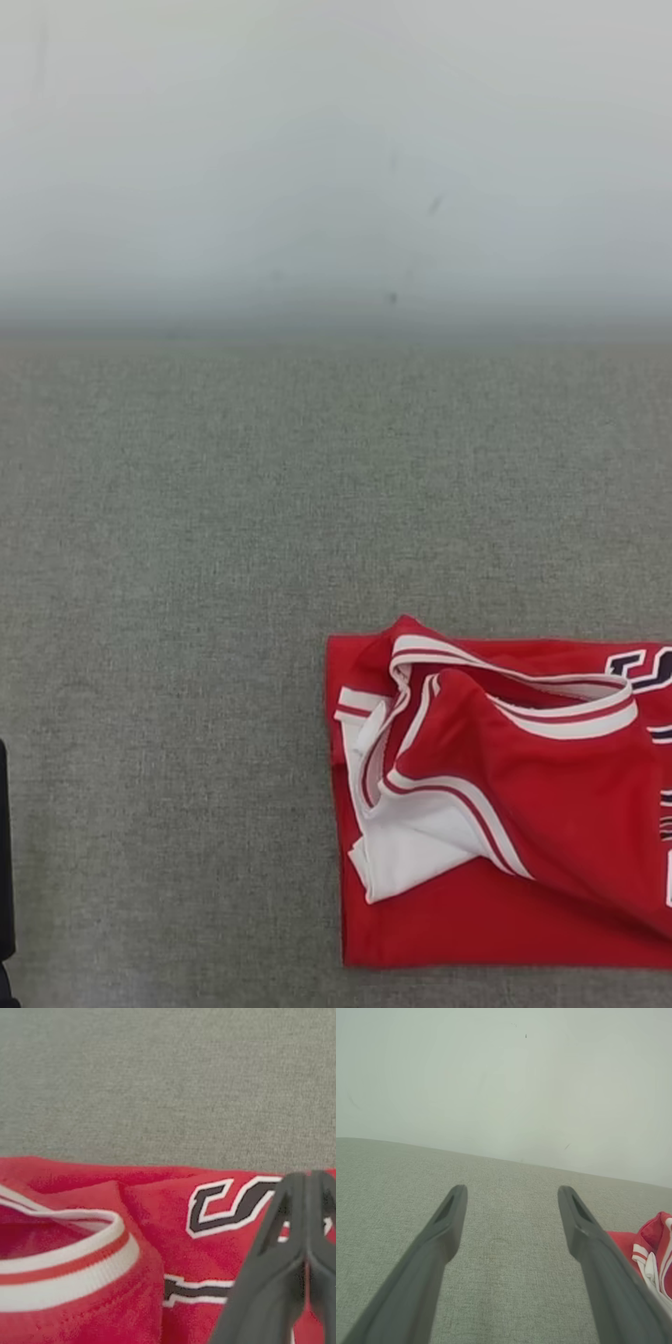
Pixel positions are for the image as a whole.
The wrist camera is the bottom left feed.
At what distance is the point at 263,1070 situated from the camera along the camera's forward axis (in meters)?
0.27

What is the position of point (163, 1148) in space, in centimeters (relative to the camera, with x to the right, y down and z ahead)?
(-0.2, -1.5, 26.5)

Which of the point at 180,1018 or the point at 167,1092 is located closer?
the point at 167,1092

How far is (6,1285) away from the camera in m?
0.17

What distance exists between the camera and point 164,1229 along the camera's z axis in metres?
0.22

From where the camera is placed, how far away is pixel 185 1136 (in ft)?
0.87

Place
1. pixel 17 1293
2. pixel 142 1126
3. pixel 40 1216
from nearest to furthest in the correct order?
pixel 17 1293 → pixel 40 1216 → pixel 142 1126

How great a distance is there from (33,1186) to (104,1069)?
0.10 meters

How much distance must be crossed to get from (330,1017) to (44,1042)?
0.685 ft

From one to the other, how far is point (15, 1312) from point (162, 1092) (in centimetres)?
16.5

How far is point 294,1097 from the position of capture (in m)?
0.25

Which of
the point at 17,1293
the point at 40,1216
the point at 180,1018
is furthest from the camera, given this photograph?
the point at 180,1018

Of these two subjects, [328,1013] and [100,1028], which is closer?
[328,1013]

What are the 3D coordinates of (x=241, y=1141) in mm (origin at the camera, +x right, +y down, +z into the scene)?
(38, -19, 248)

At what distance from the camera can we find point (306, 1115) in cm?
24.1

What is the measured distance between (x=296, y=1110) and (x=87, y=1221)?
0.392ft

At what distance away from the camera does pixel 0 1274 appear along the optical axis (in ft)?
0.55

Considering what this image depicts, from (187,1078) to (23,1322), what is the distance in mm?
176

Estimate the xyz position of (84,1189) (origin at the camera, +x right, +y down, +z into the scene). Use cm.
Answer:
(-3.8, 0.6, 24.4)

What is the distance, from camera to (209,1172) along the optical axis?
230 millimetres

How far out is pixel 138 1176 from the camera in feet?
0.82

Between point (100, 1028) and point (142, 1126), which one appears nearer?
point (142, 1126)

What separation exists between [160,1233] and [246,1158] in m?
0.06
